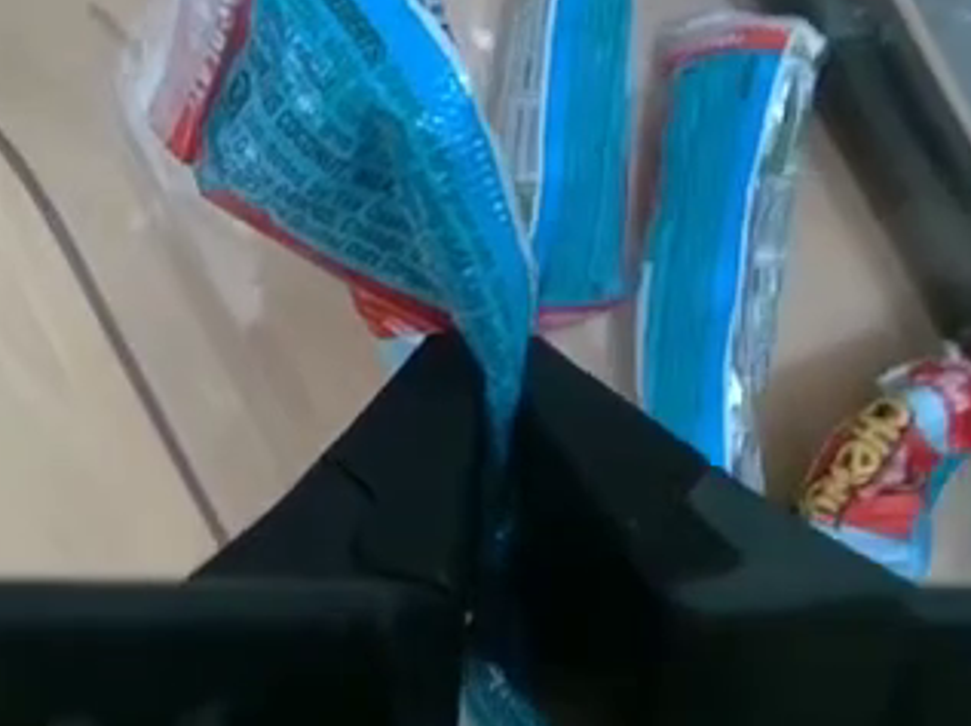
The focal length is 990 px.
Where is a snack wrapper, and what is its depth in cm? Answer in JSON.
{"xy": [892, 457], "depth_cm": 21.6}
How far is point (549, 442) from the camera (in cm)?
8.1
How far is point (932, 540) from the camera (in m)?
0.241
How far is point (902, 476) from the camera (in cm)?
21.5
